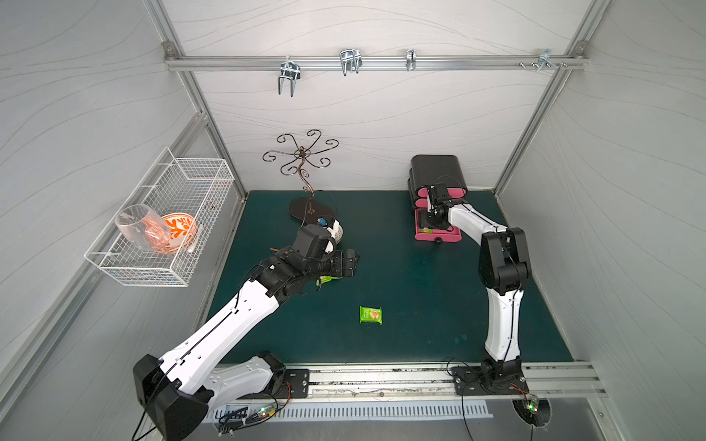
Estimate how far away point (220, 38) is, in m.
0.805
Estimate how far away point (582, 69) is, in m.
0.818
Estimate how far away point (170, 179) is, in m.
0.760
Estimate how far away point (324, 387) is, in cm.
75.0
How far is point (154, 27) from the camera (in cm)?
74.8
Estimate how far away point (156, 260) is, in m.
0.654
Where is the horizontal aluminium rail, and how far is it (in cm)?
(173, 63), 78.8 cm
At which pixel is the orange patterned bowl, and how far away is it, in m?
(171, 233), 0.678 m
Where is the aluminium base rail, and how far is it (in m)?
(329, 381), 0.765 m
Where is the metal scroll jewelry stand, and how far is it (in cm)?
(301, 209), 114.5 cm
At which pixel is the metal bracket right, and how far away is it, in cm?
(544, 60), 78.4 cm
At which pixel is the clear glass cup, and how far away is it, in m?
(153, 233), 0.567 m
